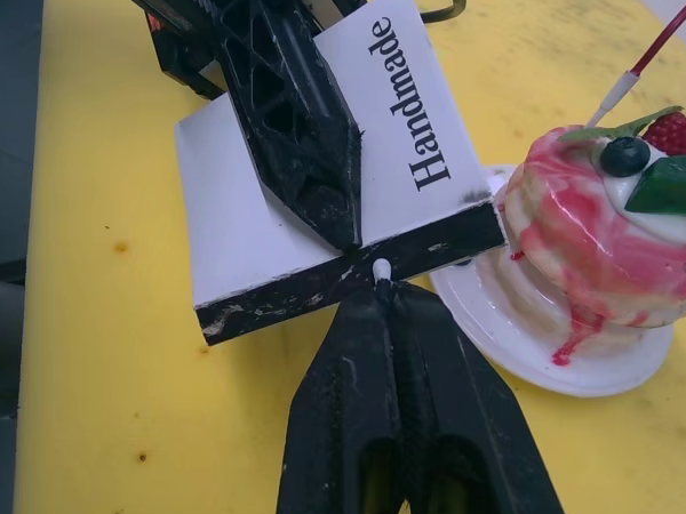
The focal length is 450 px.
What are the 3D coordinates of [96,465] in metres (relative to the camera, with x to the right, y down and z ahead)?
(-0.080, 0.068, 0.145)

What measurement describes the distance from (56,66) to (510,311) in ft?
0.843

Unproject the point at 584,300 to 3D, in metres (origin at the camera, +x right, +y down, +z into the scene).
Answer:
(0.086, 0.016, 0.157)

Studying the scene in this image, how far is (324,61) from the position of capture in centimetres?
11.7

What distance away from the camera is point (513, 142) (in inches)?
10.91

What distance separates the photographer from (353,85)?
0.115 metres

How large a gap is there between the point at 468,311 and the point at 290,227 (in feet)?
0.349

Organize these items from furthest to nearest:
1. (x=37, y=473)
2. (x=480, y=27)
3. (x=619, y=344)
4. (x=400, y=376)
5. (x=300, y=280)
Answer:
1. (x=480, y=27)
2. (x=619, y=344)
3. (x=37, y=473)
4. (x=300, y=280)
5. (x=400, y=376)

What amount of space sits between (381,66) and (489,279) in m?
0.107

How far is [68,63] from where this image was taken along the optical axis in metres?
0.237

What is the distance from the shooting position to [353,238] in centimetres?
10.0

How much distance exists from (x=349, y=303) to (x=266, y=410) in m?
0.088

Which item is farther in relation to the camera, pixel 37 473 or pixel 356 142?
pixel 37 473

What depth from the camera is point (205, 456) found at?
15.0 cm

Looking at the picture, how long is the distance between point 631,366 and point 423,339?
0.155m

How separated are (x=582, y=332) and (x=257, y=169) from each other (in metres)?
0.136

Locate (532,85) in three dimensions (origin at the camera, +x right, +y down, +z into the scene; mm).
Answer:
(136, -124, 317)

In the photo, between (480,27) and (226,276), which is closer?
(226,276)

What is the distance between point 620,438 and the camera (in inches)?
7.22

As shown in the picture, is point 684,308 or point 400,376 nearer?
point 400,376

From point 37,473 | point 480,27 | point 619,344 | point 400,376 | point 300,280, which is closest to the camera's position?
point 400,376

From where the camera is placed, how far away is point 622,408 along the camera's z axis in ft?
0.621

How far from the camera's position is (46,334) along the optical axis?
0.532 ft
